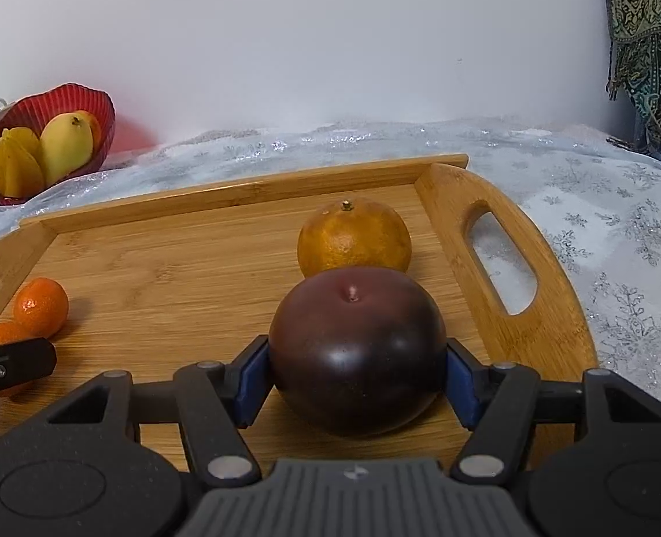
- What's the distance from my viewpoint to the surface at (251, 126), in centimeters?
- 59.9 cm
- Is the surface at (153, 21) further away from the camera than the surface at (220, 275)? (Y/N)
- Y
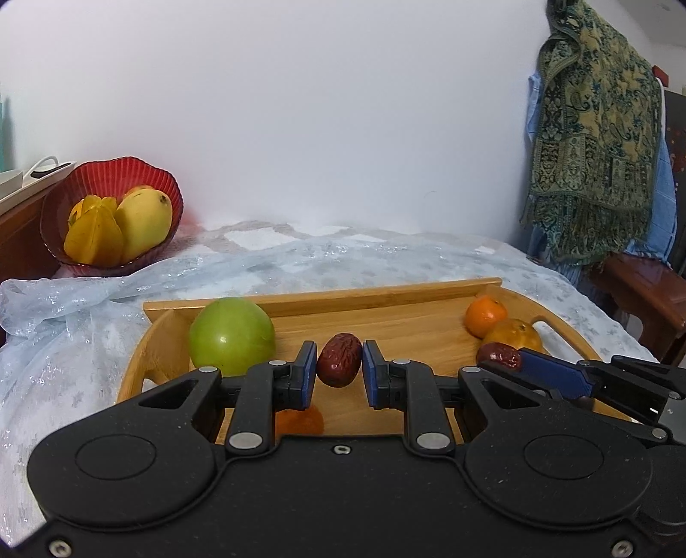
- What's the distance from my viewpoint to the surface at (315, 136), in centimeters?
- 51.8 cm
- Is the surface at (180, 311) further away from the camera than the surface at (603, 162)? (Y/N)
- N
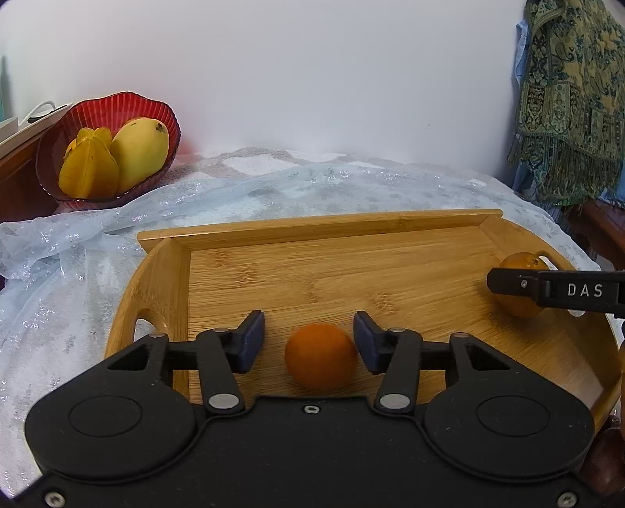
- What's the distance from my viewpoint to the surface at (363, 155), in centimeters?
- 55.6 cm
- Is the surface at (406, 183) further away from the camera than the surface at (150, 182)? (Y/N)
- Y
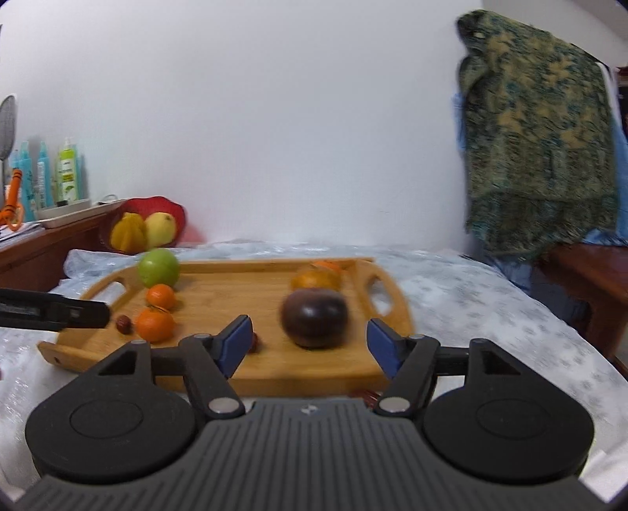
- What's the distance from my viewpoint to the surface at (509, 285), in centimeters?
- 41.0 cm
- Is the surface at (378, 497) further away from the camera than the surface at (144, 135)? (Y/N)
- N
